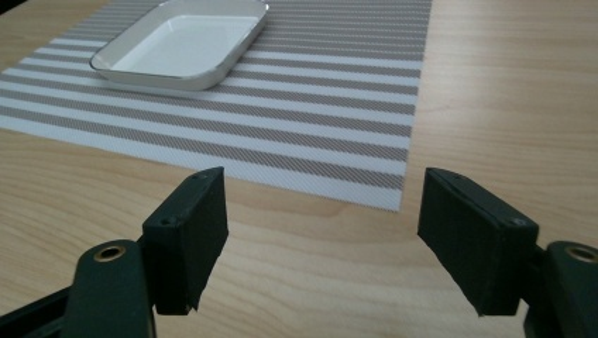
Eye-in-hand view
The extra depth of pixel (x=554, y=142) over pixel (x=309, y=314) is 4.1 centimeters.
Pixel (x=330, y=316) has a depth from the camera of 14.5 centimeters.
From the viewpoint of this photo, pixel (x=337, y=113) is 23.2 centimeters away.
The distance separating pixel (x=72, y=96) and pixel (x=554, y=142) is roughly 40.0 centimeters.
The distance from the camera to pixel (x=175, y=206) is 7.5 centimeters.
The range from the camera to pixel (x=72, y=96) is 29.9 centimeters.
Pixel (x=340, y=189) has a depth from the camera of 18.9 centimeters.
